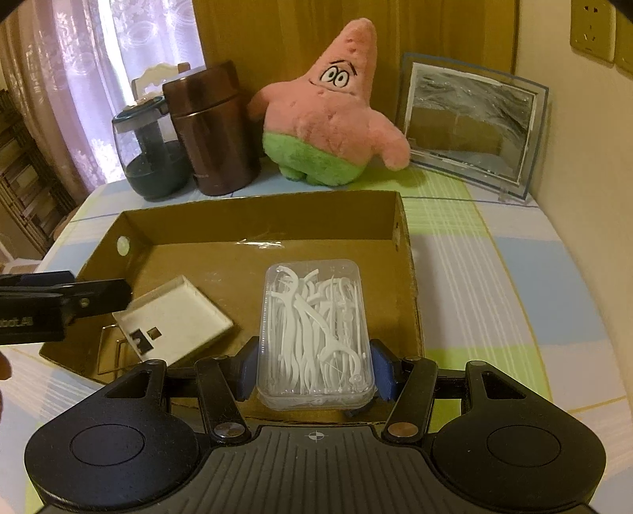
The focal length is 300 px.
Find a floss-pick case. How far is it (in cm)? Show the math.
Pixel: (315, 336)
Opposite edges: (260, 335), (368, 334)
Apparent size = sqrt((368 - 260)^2 + (335 - 334)^2) = 108 px
Actual size ≈ 5.0 cm
Distance = focal length * actual size / apparent size = 300 * 5.0 / 108 = 13.9 cm
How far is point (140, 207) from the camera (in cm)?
43.6
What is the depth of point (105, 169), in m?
1.359
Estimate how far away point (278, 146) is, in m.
0.365
